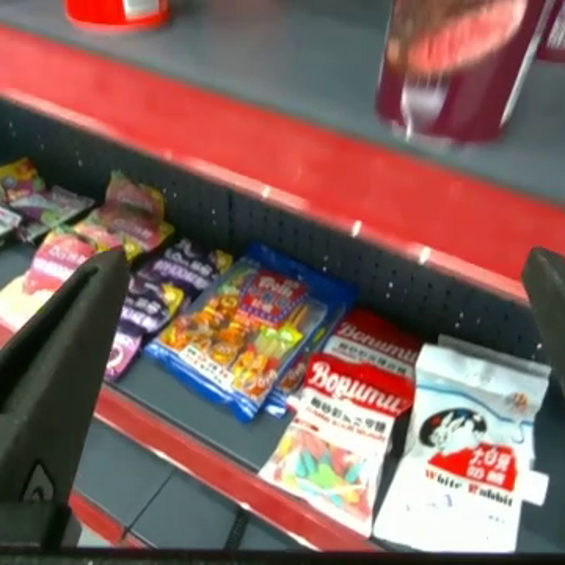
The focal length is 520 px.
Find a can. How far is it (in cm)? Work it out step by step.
Location: (462, 41)
Opposite edges: (383, 60), (525, 73)
Apparent span = √((525 − 383)² + (73 − 60)²) = 143 px
True span ≈ 6.0 cm
Distance = focal length × true span / apparent span = 520 × 6.0 / 143 = 21.8 cm
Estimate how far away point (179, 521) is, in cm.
92.1
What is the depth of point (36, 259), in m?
0.740
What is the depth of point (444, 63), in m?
0.207
